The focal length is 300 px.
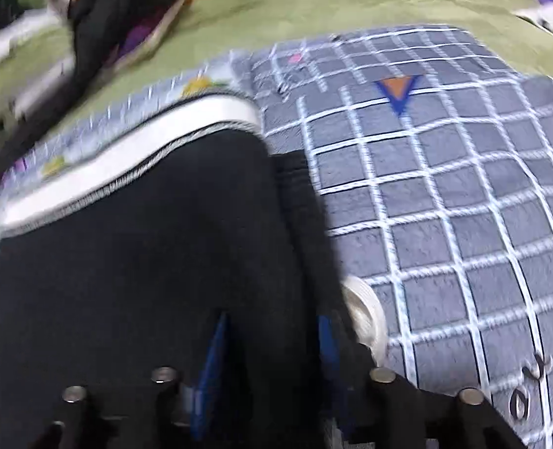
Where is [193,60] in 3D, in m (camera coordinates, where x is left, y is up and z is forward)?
(0.136, 0.273, 0.437)

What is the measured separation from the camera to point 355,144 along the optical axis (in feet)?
0.77

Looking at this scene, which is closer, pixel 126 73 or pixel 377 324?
pixel 377 324

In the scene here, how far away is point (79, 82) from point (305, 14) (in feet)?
1.52

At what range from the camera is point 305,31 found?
0.41 metres

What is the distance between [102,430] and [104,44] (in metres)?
0.67

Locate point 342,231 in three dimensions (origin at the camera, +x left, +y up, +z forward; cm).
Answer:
(-4.3, -0.4, 19.7)

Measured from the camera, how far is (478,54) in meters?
0.28

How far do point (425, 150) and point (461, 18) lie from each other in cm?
41.5

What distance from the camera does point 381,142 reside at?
22.7 cm

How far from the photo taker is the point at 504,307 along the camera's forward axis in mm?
140

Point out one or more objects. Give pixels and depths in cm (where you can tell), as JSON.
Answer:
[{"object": "white ribbed cuff", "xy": [367, 310]}, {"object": "pants", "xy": [141, 261]}, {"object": "grey checked cloth", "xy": [466, 202], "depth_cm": 18.3}]

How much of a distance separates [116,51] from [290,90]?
0.47 m

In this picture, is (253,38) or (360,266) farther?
(253,38)

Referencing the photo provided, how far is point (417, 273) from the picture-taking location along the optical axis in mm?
168

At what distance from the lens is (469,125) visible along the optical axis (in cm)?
20.5

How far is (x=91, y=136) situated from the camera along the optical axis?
379 millimetres

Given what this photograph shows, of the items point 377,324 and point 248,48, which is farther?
point 248,48
